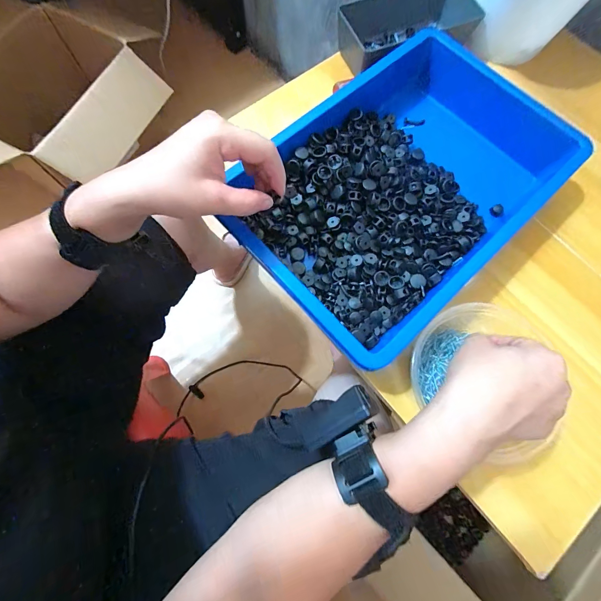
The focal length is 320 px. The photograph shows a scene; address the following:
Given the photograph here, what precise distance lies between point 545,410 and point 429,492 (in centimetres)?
9.9

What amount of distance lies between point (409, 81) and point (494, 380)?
1.278ft

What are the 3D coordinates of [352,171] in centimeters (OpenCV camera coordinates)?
(5.7, -14.5, 35.9)

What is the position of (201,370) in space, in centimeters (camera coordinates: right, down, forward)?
(-25.7, 18.0, 81.6)

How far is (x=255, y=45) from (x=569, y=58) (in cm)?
95.3

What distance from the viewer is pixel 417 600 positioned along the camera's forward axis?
0.69m

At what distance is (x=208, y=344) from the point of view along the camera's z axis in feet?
2.77

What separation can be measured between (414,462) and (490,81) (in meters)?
0.43

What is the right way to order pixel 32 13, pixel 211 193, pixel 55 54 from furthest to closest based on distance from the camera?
1. pixel 55 54
2. pixel 32 13
3. pixel 211 193

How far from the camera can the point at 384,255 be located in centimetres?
34.6

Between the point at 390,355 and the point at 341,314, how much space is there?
0.235ft

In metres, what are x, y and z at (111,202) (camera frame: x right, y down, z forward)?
(-0.140, -0.072, 0.233)

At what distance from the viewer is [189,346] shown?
0.84m

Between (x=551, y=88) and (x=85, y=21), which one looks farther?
(x=85, y=21)

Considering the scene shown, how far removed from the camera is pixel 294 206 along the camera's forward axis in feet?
1.23

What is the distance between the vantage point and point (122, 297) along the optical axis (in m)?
0.39

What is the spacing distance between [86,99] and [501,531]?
3.497 feet

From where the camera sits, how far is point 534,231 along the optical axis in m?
0.40

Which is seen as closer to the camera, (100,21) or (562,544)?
(562,544)

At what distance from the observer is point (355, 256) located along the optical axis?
1.150 ft

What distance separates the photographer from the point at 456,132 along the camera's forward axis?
431mm

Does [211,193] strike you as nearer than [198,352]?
Yes

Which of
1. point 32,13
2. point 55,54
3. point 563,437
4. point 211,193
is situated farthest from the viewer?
point 55,54
